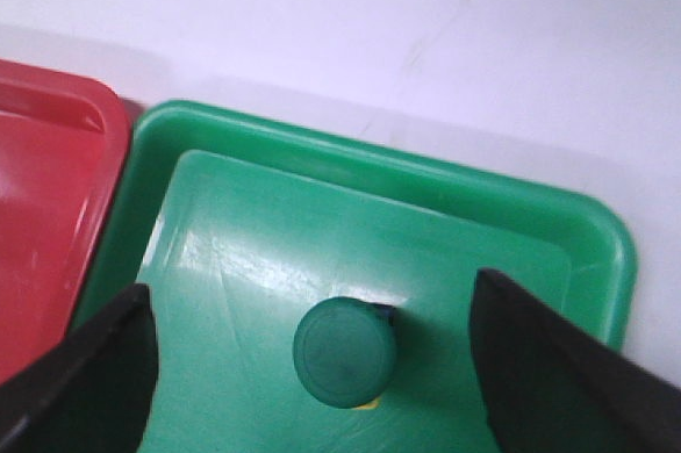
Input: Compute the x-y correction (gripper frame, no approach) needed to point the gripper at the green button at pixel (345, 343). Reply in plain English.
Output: The sideways and vertical offset from the gripper's axis to the green button at pixel (345, 343) is 1.0 centimeters to the right and 6.1 centimeters down.
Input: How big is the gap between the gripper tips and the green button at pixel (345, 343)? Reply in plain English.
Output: Distance from the claw tips to the green button at pixel (345, 343) is estimated at 9.5 centimeters.
